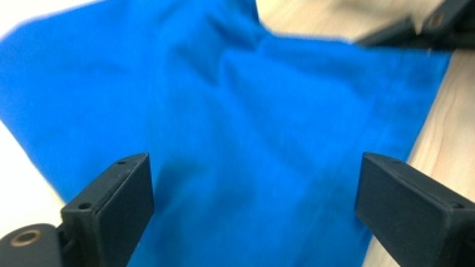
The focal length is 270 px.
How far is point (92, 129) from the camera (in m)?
0.133
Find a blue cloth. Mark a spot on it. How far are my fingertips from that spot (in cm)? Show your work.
Where the fingertips would meet: pixel (256, 166), depth ≈ 11.4 cm
Blue cloth: pixel (256, 109), depth ≈ 13.9 cm
Forward = object depth - fingertip depth = 13.9 - 11.4 = 2.5 cm
Right of the fingertips ≈ 0.2 cm
Down from the fingertips ≈ -2.7 cm
Straight-line distance = sqrt(forward^2 + right^2 + down^2) = sqrt(2.5^2 + 0.2^2 + (-2.7)^2) = 3.7 cm
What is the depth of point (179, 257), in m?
0.092
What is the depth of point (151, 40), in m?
0.172
